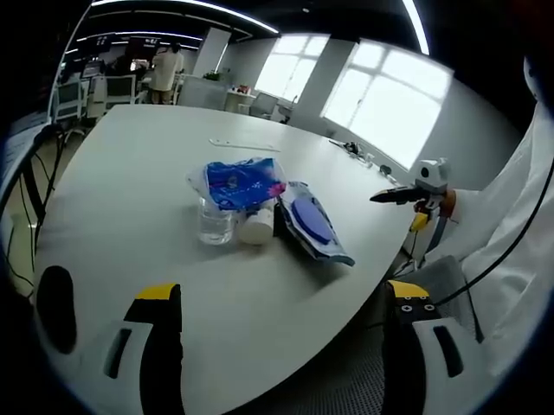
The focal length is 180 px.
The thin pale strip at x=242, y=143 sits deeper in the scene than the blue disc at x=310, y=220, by 0.310 metres.
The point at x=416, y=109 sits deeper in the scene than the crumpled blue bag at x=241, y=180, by 1.450 metres.
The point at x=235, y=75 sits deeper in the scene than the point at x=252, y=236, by 4.191 metres.
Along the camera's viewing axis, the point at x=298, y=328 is 0.192 metres out.
